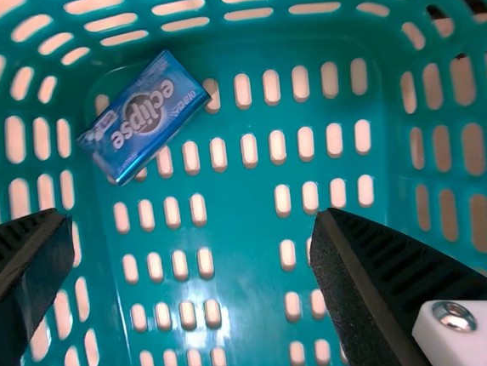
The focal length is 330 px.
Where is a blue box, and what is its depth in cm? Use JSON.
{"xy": [151, 109], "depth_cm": 19.4}
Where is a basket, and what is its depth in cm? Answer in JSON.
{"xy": [348, 92], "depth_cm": 20.8}
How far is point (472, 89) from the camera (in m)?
0.143
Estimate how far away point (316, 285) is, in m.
0.228
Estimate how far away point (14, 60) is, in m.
0.154
